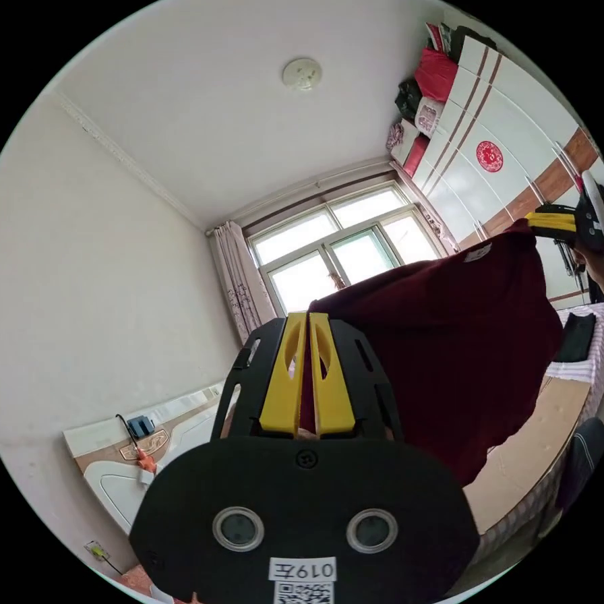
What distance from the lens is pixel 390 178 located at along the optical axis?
132.69 inches

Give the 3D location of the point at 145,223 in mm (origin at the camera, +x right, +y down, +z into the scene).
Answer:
(-1828, -950, 1670)

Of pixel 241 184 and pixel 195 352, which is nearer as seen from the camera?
pixel 195 352

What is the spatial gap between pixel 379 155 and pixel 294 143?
192.3cm

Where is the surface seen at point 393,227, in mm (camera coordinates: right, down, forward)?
(1836, -1514, 3442)

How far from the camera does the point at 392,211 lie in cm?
337.1

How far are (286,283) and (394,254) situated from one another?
2096mm

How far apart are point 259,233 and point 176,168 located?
6.384 ft

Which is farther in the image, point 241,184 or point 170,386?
point 241,184

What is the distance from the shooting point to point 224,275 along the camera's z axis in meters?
3.038

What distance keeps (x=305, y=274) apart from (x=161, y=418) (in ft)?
9.852

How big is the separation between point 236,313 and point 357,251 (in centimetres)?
243.9

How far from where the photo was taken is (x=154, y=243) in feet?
5.817

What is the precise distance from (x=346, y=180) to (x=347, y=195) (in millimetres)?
322

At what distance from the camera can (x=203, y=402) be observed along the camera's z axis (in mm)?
1585

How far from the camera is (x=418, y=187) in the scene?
286.1 cm

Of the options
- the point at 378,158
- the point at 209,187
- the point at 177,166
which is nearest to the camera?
the point at 177,166

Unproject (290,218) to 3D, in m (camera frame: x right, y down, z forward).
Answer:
(-0.211, -1.638, 3.523)

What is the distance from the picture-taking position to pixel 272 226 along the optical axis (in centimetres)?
354.4

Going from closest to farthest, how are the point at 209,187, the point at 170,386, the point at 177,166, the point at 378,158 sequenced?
1. the point at 170,386
2. the point at 177,166
3. the point at 209,187
4. the point at 378,158

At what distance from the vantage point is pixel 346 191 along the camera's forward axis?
11.194 ft

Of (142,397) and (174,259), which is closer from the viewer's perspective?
(142,397)

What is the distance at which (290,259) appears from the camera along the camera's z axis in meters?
3.438
